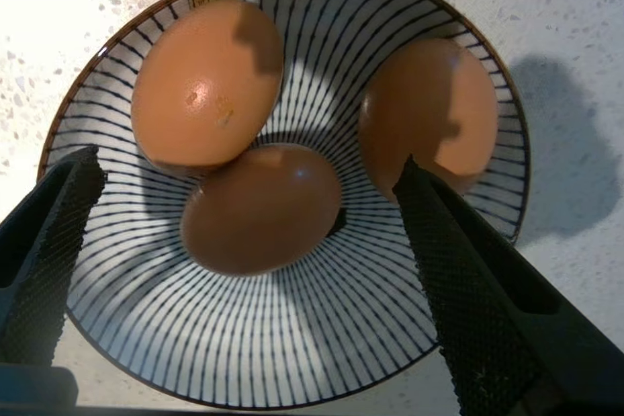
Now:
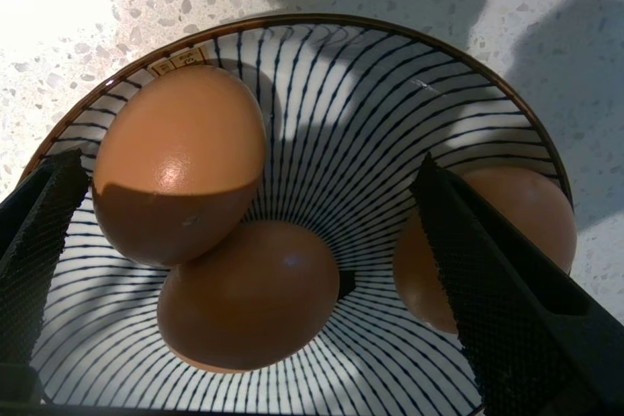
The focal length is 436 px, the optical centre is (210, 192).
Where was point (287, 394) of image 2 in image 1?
[267, 325]
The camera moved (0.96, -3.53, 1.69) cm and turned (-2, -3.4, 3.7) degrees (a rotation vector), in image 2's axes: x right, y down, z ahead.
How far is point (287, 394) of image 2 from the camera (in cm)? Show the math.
Match in image 1: (267, 325)
Lens distortion: small
With the camera's turn undone = (267, 325) rotated by (2, 3.4, -3.7) degrees = (301, 305)
Disparity in y = 305 - 394 = -89 px
Pixels from centre = 305 - 192 = 113 px
Depth = (focal length * move down - pixels from centre * move ahead) / disparity = (436 * (-3.53) - 113 * 1.69) / (-89) = (-1539.08 - 190.97) / (-89) = -1730.05 / (-89) = 19.4 cm
